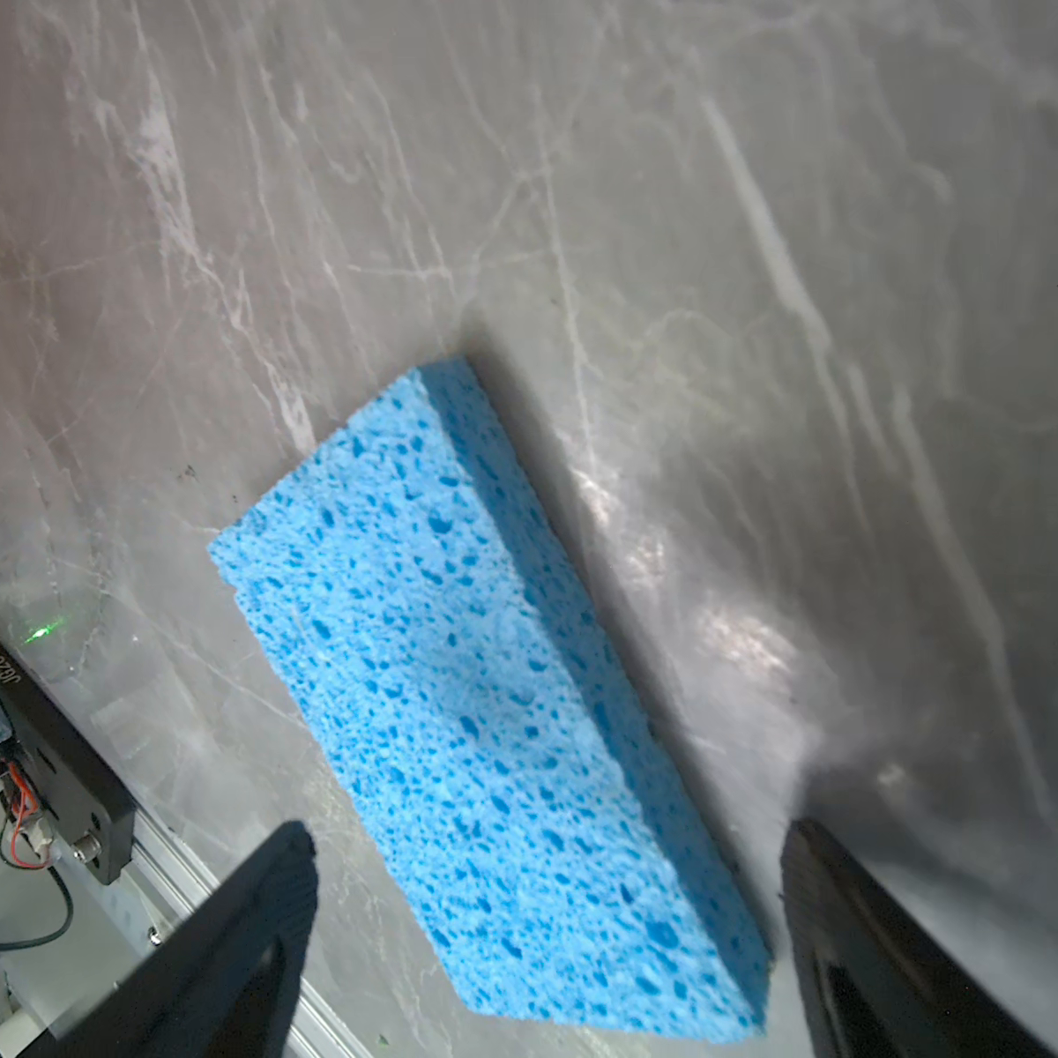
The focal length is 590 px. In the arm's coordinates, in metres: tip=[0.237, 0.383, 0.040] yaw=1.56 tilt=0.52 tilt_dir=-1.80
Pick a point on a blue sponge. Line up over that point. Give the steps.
Blue sponge: at (399, 570)
Spot straight below the gripper: (570, 802)
Error right in the picture ≈ -0.035 m
Error up in the picture ≈ 0.034 m
Picture right, in the arm's axes = (cos(yaw), sin(yaw)) = (cos(1.56), sin(1.56)) = (0.011, 1.000)
Picture up, in the arm's axes = (-sin(yaw), cos(yaw)) = (-1.000, 0.011)
Move = error right × picture right + error up × picture up = -0.035 × (0.011, 1.000) + 0.034 × (-1.000, 0.011) = (-0.034, -0.035) m
Target = tip + move = (0.237, 0.383) + (-0.034, -0.035) = (0.203, 0.348) m
Length of the move = √((-0.034)² + (-0.035)²) = 0.049 m
Lined up before moving (within 0.02 m)? 0.049 ≥ 0.02, so no
